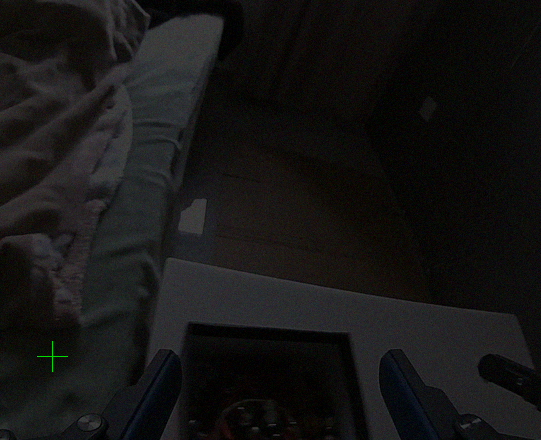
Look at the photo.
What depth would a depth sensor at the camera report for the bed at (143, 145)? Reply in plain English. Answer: About 38.8 centimetres from the camera.
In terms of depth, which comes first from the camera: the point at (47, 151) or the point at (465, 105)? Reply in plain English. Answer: Looks like the point at (47, 151).
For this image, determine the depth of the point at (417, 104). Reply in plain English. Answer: I'd say 126.9 centimetres.
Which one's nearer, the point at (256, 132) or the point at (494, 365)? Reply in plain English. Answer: That's the point at (494, 365).
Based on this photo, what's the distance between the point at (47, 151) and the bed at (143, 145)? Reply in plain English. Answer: Best guess: 13.1 centimetres.
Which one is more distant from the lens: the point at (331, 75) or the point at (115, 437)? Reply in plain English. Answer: The point at (331, 75), it's more distant.
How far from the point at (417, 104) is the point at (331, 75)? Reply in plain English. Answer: I get 41.7 centimetres.
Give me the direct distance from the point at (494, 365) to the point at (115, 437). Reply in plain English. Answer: Around 23.3 centimetres, point to point.
